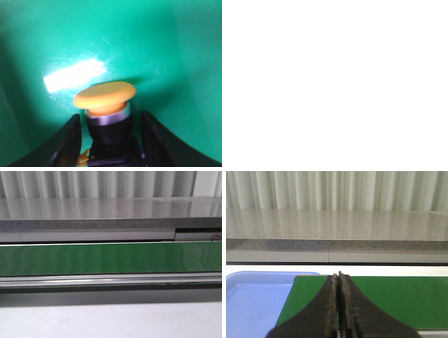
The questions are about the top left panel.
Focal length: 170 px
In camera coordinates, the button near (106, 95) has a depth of 3.8 inches.
